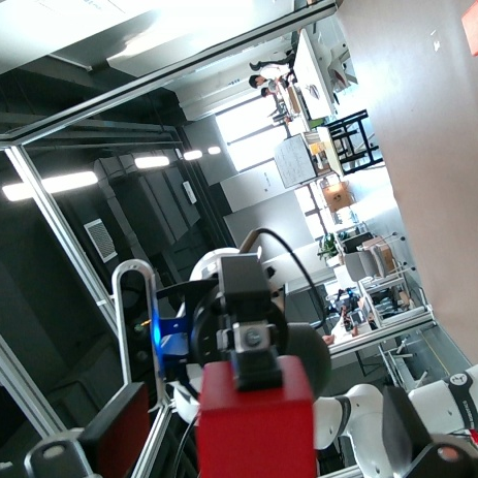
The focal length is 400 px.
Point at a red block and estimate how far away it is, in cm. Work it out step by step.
Position in the image: (255, 436)
Opposite edges: (198, 431), (311, 425)
Size in the image = √((311 − 198)² + (431 − 425)²) = 113 px
Actual size ≈ 4.7 cm
Depth = focal length × actual size / size in the image = 400 × 4.7 / 113 = 16.6 cm
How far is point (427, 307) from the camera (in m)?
1.63
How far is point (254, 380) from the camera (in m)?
0.17
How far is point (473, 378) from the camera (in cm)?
90.0
